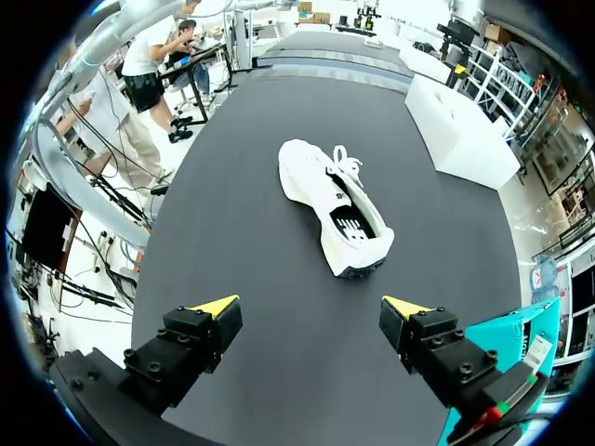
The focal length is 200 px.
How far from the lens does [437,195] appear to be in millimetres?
399

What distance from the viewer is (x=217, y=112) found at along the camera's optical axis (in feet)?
1.674

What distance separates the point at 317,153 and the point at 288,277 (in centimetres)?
22.5

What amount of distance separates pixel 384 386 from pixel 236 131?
2.192 ft

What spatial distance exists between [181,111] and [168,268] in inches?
101.01

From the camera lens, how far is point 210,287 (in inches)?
11.67

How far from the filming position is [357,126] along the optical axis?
483 mm

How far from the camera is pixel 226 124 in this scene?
477mm

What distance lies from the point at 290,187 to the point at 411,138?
1.332ft

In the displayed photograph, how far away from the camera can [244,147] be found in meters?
0.434

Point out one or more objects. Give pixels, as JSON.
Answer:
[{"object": "teal box", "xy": [521, 345]}]

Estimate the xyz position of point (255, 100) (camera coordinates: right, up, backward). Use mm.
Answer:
(-190, 432, -536)

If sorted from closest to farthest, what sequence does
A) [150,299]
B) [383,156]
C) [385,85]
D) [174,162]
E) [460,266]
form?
1. [150,299]
2. [460,266]
3. [383,156]
4. [385,85]
5. [174,162]

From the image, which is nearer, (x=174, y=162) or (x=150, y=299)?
(x=150, y=299)

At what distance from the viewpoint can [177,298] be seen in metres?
0.281

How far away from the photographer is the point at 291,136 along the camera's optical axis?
0.453 meters

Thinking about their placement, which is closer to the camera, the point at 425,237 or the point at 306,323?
the point at 306,323

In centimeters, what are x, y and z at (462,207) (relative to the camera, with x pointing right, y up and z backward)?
(38.7, 5.5, -39.0)
